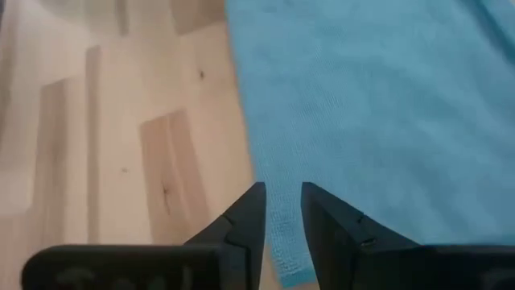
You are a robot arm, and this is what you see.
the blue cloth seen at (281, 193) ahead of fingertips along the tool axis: 36 millimetres
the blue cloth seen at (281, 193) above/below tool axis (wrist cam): Down: 23 millimetres
